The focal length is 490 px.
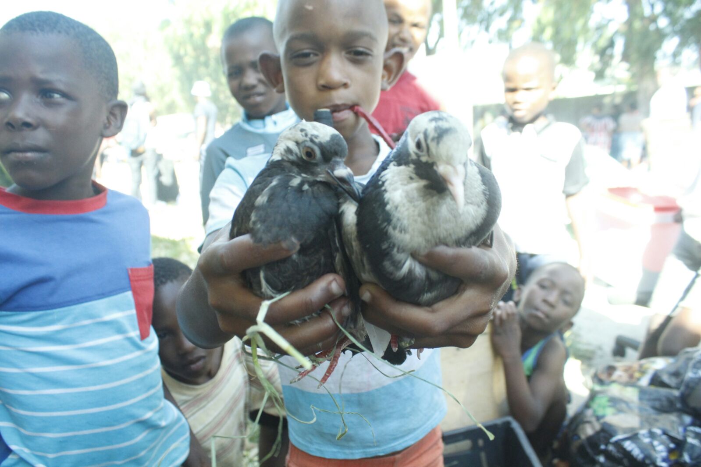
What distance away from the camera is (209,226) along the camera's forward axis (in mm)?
1783

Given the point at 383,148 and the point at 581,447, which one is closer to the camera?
the point at 383,148

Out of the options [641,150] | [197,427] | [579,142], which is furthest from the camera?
[641,150]

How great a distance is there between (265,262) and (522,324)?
2.38 meters

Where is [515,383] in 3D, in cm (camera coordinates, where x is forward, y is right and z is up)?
(277, 94, -85)

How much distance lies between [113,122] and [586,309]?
18.6 feet

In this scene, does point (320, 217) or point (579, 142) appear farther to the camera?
point (579, 142)

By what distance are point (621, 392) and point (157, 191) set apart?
11.4 meters

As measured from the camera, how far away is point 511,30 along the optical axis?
17000 mm

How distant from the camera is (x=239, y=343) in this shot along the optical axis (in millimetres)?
2967

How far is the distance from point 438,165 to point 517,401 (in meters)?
2.16

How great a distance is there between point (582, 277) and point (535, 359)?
64cm

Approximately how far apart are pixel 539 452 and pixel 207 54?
113ft

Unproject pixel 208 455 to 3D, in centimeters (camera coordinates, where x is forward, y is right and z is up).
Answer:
(232, -68, -106)

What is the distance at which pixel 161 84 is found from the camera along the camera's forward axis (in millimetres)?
40375

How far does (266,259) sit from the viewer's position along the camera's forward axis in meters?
1.21

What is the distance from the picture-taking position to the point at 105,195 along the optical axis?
2039 millimetres

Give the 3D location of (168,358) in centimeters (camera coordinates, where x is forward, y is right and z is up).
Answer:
(246, -92, -63)

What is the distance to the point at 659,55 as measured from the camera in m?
18.1

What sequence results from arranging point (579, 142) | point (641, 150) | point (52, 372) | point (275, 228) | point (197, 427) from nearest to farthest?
point (275, 228)
point (52, 372)
point (197, 427)
point (579, 142)
point (641, 150)

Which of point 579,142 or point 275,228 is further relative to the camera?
point 579,142

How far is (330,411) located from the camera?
1597 mm

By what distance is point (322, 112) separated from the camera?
5.06 feet
